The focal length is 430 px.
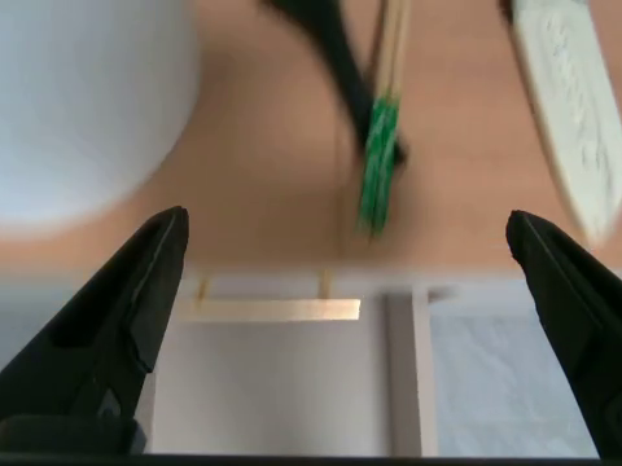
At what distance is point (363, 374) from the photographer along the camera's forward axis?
1.963 feet

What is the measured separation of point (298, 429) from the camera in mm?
573

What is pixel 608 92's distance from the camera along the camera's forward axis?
24.4 cm

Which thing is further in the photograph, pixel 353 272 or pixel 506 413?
pixel 506 413

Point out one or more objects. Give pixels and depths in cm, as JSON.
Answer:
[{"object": "flat white utensil", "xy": [574, 117], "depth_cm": 23.2}, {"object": "green-tipped chopsticks", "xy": [380, 148], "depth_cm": 22.2}, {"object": "black-handled utensil", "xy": [328, 52], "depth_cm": 22.8}]

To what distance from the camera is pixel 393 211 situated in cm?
21.7

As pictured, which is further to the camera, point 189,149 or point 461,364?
point 461,364

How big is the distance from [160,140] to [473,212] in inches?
6.38

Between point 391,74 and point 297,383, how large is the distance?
0.467 m

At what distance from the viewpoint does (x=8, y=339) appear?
91.6cm

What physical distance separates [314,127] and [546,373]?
3.144 feet

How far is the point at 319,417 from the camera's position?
1.898 feet

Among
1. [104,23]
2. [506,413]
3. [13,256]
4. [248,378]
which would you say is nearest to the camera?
[104,23]

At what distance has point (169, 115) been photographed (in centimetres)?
20.4

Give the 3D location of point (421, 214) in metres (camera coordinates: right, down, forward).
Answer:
(0.057, -0.010, 0.218)

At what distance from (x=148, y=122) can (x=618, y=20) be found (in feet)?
0.958

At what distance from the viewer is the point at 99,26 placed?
0.145 m

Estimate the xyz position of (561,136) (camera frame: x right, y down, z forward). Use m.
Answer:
(0.136, -0.052, 0.225)
